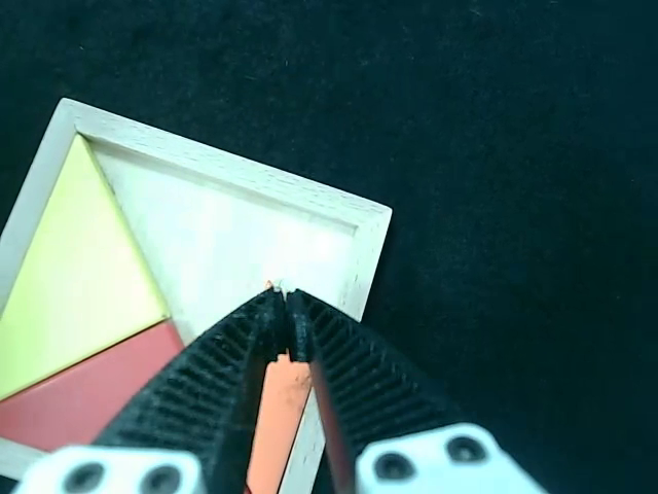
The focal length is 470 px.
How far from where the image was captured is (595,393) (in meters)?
0.174

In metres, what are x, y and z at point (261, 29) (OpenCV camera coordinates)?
(-0.024, -0.082, 0.183)

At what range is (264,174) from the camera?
0.170 m

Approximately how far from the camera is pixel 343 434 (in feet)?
0.277

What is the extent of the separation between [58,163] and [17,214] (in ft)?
0.072

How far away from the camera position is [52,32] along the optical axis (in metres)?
0.175

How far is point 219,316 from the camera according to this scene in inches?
6.48

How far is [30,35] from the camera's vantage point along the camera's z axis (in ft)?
0.572

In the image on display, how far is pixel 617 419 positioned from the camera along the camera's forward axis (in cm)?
17.4

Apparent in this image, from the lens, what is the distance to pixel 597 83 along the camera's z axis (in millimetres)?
194

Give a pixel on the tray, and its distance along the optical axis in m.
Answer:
(221,163), 0.170 m

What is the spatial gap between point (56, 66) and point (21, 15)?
25mm

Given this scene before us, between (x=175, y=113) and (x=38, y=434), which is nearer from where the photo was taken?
(x=38, y=434)

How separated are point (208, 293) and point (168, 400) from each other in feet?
0.253

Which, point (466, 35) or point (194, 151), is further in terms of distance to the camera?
point (466, 35)

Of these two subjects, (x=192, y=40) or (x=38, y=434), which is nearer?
(x=38, y=434)

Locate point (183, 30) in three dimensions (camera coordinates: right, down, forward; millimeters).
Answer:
(-54, -80, 180)

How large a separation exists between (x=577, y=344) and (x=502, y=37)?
12.5 centimetres
